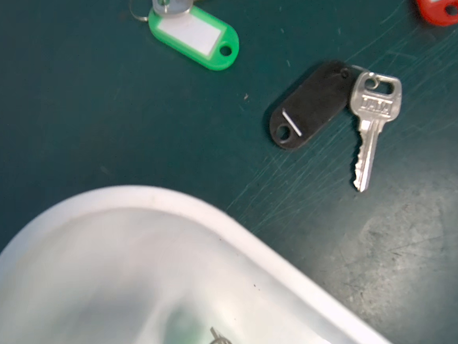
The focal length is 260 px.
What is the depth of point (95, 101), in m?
0.134
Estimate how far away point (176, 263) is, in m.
0.126
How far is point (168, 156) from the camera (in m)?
0.134
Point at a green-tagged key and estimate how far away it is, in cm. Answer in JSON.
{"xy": [195, 33], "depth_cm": 12.7}
